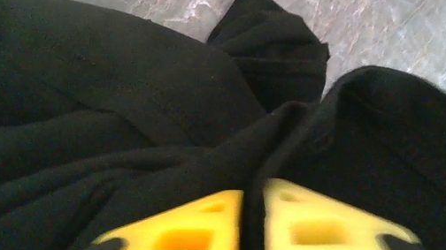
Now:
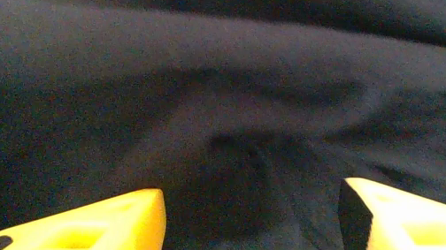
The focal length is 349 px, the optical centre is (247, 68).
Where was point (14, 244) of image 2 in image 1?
on the gripper
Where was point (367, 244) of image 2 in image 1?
on the gripper
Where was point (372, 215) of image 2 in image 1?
on the gripper
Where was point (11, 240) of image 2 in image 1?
on the gripper
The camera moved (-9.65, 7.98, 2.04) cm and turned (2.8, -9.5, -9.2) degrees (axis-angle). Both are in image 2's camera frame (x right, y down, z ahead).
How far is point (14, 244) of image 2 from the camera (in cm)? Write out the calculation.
Same point in image 1: it moves with the camera, so can't triangulate
Estimated depth ≈ 6.3 cm
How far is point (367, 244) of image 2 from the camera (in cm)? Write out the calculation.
Same point in image 1: it moves with the camera, so can't triangulate
Estimated depth ≈ 7.3 cm
